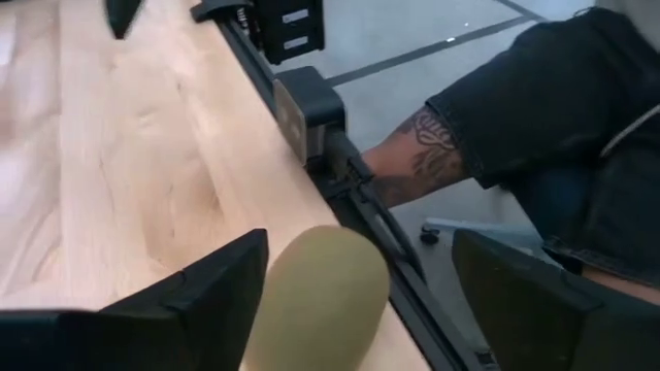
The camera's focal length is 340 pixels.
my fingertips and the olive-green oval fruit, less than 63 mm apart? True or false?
true

